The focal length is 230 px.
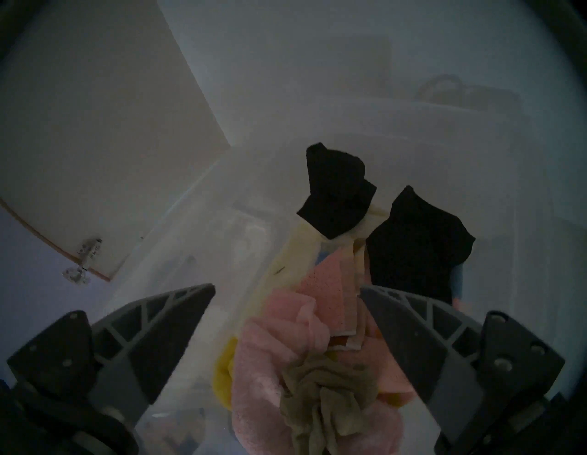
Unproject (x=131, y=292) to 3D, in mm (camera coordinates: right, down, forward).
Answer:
(-344, 149, 445)

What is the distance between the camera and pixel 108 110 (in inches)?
15.55

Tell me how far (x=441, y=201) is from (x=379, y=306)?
395mm

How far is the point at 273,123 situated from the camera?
0.536 meters

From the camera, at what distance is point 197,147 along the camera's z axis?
60.9 centimetres

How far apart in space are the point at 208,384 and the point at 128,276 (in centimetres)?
33.1

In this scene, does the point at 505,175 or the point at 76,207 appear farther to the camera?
the point at 76,207

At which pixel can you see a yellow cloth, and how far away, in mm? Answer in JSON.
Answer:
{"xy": [301, 244], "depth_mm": 347}

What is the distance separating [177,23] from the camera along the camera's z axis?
0.406 meters

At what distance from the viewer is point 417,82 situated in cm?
30.9

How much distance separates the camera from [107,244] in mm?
477

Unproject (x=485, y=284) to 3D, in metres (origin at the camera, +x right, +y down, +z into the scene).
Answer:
(0.296, 0.091, 0.292)

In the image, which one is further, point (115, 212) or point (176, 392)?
point (115, 212)

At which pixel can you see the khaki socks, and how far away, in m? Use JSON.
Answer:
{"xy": [320, 397], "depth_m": 0.172}

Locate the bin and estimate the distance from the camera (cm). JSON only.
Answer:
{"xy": [223, 242], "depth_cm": 46.0}

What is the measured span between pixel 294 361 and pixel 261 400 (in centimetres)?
5.0

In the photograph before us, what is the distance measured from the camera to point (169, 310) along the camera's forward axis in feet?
0.246

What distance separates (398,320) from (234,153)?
668 mm

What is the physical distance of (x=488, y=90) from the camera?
0.839 feet

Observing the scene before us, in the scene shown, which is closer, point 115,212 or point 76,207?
point 76,207
